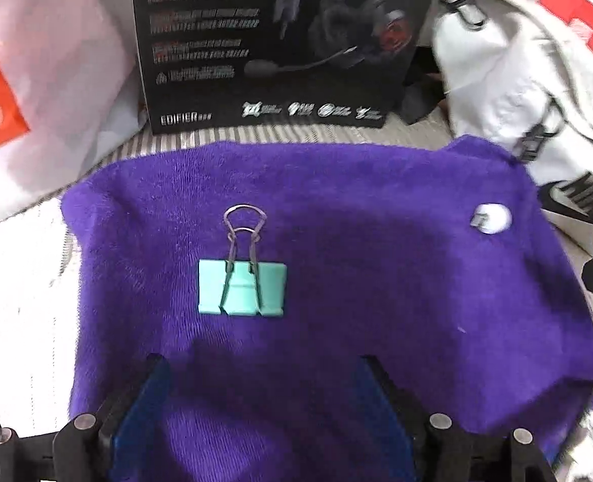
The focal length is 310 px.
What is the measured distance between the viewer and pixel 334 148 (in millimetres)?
187

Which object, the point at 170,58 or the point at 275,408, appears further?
the point at 170,58

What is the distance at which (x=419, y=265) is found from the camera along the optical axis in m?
0.188

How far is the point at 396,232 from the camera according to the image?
0.199 metres

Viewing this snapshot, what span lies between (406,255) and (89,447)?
7.43 inches

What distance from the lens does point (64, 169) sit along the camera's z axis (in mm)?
163

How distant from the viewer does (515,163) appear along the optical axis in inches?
8.86

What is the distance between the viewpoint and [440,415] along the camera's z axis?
71 mm

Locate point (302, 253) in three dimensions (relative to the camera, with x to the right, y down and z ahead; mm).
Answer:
(3, 7, 176)

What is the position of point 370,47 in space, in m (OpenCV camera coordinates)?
(0.061, -0.151, 0.202)

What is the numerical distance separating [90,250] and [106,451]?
9.9 cm

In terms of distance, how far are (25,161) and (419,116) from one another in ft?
1.134

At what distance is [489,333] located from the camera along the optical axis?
0.170 meters

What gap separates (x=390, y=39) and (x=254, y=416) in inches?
10.42

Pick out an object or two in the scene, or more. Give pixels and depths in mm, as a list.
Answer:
- purple towel (318, 331): 151 mm
- black headset box (283, 23): 173 mm
- teal binder clip (242, 288): 145 mm

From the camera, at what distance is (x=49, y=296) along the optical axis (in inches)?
5.44

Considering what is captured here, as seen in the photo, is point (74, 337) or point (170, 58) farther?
point (170, 58)

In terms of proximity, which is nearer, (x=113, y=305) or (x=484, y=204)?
(x=113, y=305)
